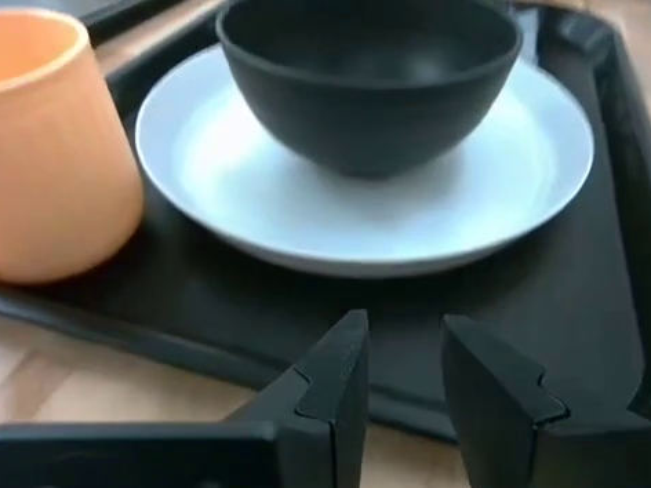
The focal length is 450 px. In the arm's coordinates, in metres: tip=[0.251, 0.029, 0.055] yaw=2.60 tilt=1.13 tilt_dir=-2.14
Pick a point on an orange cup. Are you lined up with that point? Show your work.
Orange cup: at (32, 193)
Where the gripper would land if lowered vertically: (388, 422)
Error right in the image ≈ -0.134 m
Error up in the image ≈ 0.069 m
Image right, in the arm's axes = (cos(yaw), sin(yaw)) = (cos(2.60), sin(2.60)) = (-0.857, 0.516)
Image up, in the arm's axes = (-sin(yaw), cos(yaw)) = (-0.516, -0.857)
Move = error right × image right + error up × image up = -0.134 × (-0.857, 0.516) + 0.069 × (-0.516, -0.857) = (0.079, -0.128) m
Goal = tip + move = (0.251, 0.029) + (0.079, -0.128) = (0.330, -0.099) m
Length of the move = √(0.079² + (-0.128)²) = 0.150 m
Lined up (within 0.02 m)? 0.150 ≥ 0.02, so no
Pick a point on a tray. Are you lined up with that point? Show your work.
Tray: at (589, 294)
Where the gripper would land if lowered vertically: (388, 422)
Error right in the image ≈ 0.087 m
Error up in the image ≈ 0.057 m
Image right, in the arm's axes = (cos(yaw), sin(yaw)) = (cos(2.60), sin(2.60)) = (-0.857, 0.516)
Image up, in the arm's axes = (-sin(yaw), cos(yaw)) = (-0.516, -0.857)
Move = error right × image right + error up × image up = 0.087 × (-0.857, 0.516) + 0.057 × (-0.516, -0.857) = (-0.104, -0.004) m
Goal = tip + move = (0.251, 0.029) + (-0.104, -0.004) = (0.147, 0.025) m
Length of the move = √((-0.104)² + (-0.004)²) = 0.104 m
Lined up (within 0.02 m)? 0.104 ≥ 0.02, so no
